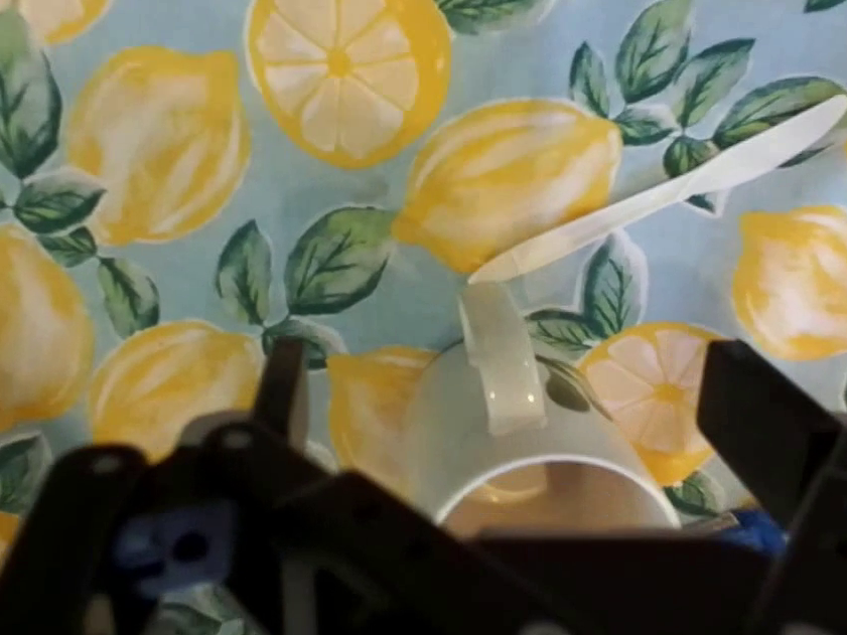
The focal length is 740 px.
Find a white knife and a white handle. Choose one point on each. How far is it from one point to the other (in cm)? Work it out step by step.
White knife: at (749, 160), depth ≈ 28.4 cm
White handle: at (499, 343), depth ≈ 26.1 cm
Offset in the image plane ≈ 12.1 cm
Depth offset = 28.4 - 26.1 = 2.3 cm
Straight-line distance = sqrt(offset in the image plane^2 + depth offset^2) = sqrt(12.1^2 + 2.3^2) = 12.3 cm
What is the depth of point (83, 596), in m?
0.084
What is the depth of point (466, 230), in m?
0.295
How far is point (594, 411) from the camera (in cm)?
28.3
